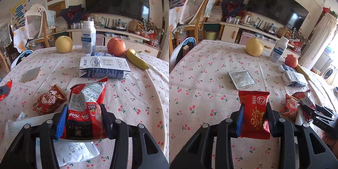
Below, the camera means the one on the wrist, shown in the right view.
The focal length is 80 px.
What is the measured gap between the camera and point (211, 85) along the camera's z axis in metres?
0.171

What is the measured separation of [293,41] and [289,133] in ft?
5.709

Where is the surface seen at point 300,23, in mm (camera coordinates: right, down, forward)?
(1015, -1334, 1130)

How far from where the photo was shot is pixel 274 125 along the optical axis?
0.072m

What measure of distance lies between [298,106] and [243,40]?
125.8 cm

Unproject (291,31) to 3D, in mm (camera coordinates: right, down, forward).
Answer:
(820, -1152, 1293)

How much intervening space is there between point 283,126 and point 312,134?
0.103 ft

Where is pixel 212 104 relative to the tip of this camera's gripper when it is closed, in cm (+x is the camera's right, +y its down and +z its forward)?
(-8.7, 0.5, 1.2)

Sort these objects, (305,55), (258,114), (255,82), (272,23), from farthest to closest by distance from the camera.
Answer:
(305,55)
(272,23)
(255,82)
(258,114)

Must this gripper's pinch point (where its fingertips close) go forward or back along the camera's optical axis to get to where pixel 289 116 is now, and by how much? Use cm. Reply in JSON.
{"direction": "forward", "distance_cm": 4.4}

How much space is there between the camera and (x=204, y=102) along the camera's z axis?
0.140m

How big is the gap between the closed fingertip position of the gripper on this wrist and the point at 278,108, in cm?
9.4

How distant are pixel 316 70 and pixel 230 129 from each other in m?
2.412

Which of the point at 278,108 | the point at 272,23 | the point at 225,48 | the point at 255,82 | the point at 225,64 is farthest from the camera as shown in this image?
the point at 272,23

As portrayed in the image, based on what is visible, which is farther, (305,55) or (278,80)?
(305,55)

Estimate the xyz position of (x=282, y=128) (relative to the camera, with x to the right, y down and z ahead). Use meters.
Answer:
(0.028, 0.043, 0.066)

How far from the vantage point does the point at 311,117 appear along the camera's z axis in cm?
15.6

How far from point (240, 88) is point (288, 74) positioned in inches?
7.39

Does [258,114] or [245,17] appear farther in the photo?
[245,17]

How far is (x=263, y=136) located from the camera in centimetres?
8.7

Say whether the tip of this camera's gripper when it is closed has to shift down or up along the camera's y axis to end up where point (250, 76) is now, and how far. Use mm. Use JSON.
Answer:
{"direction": "up", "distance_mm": 59}

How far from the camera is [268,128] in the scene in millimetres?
93

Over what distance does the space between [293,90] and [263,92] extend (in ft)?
0.651

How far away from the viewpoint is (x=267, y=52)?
43.1cm

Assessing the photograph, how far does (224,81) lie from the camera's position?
19.4 cm

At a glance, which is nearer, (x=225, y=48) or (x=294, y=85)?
(x=294, y=85)

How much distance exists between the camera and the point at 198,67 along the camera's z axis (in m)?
0.190
